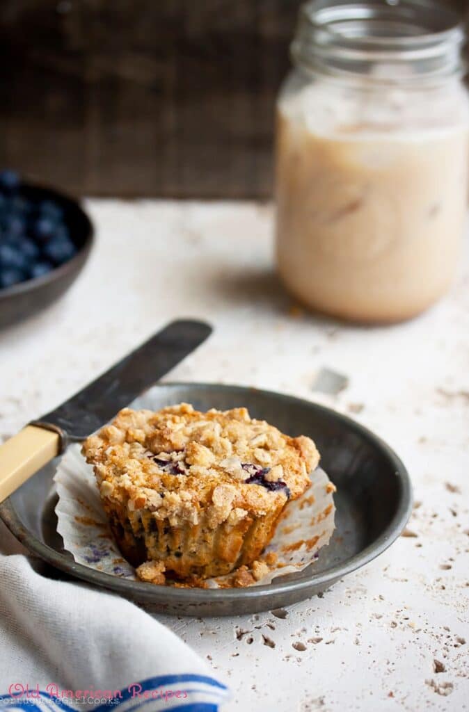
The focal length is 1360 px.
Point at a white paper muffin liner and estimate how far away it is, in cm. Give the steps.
Pixel: (110, 560)
Edge pixels: (56, 512), (332, 532)
Apparent size = sqrt((332 - 56)^2 + (532 - 512)^2) = 277 px
Real size ≈ 9.9 cm
Distance = focal length * real size / apparent size = 1360 * 9.9 / 277 = 48.6 cm
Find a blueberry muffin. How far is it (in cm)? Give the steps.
Pixel: (195, 486)
Edge pixels: (101, 493), (309, 480)
Apparent size = sqrt((309 - 101)^2 + (493 - 480)^2) = 208 px
Real size ≈ 7.1 cm
Distance = focal length * real size / apparent size = 1360 * 7.1 / 208 = 46.4 cm
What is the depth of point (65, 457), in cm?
50.8
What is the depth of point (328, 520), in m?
0.491
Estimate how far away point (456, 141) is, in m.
0.630
